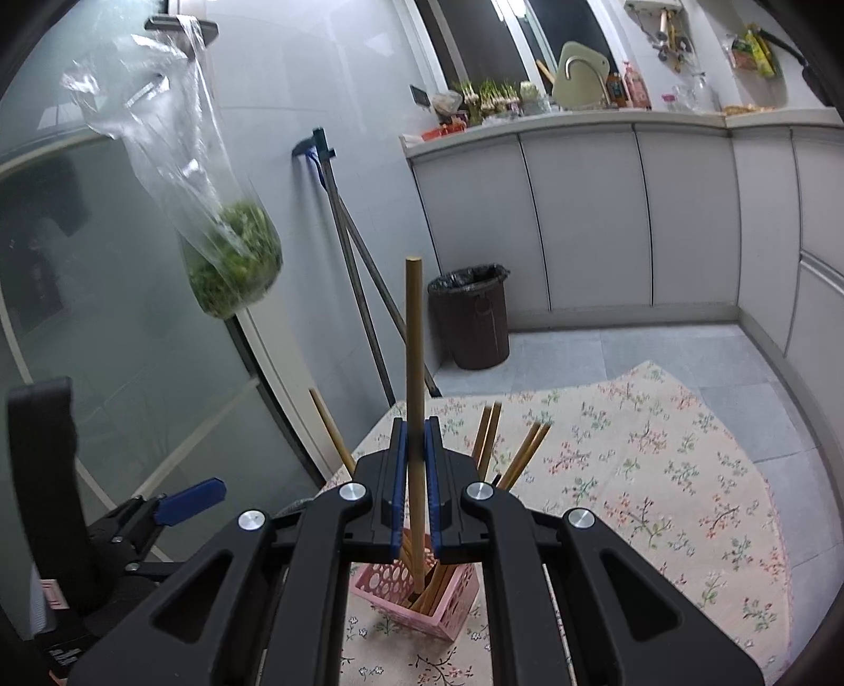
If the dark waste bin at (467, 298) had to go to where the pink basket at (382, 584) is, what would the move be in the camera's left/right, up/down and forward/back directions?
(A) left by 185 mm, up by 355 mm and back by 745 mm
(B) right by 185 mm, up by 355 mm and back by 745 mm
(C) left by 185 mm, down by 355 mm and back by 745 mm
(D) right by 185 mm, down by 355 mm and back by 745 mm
C
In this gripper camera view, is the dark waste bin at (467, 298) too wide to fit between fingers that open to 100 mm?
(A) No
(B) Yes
B
